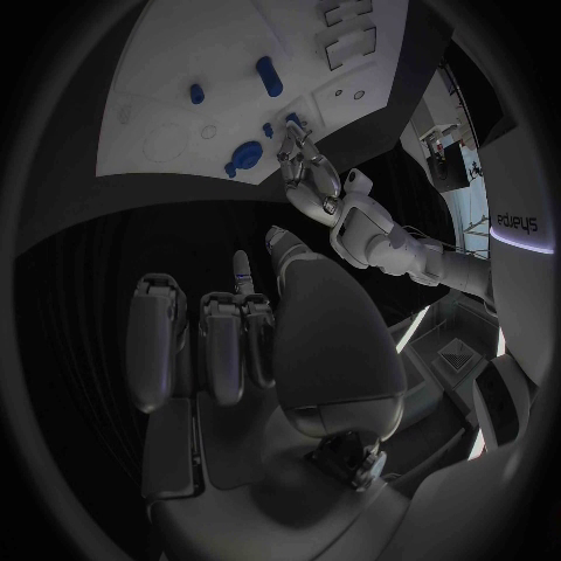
the spot at pixel column 212, row 188 range from camera (metres):
0.338
more distant: the spot at pixel column 156, row 196 or the spot at pixel column 157, row 170:
spot at pixel column 156, row 196
camera-to-spot at pixel column 260, row 194 distance (metres):
0.545
the spot at pixel column 365, row 133 / the spot at pixel column 212, row 188 distance (metres):
0.455
the spot at pixel column 223, row 149 distance to camera (metres):
0.225
closest to lens, the spot at pixel column 365, row 133 or the spot at pixel column 236, row 129:
spot at pixel column 236, row 129
true distance the spot at pixel column 260, row 194 to the spot at pixel column 223, row 149 (metres):
0.329
